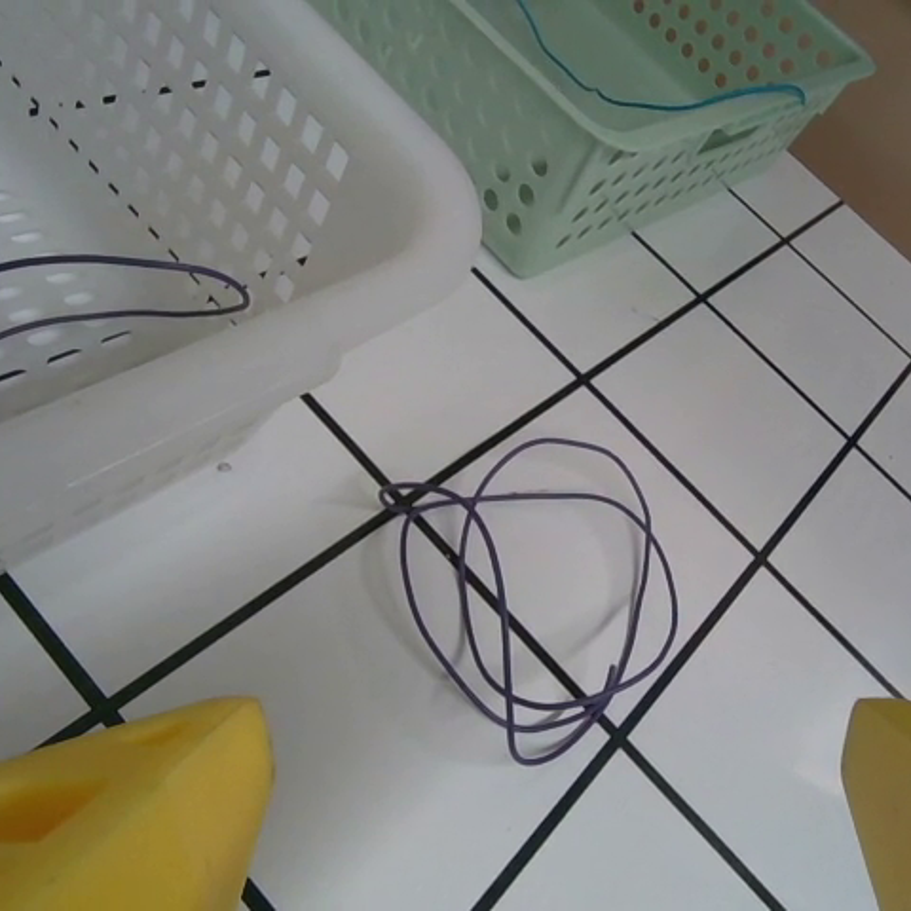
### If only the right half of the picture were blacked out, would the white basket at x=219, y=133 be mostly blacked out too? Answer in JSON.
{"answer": "no"}

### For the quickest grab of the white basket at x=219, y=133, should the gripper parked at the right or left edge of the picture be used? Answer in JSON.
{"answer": "left"}

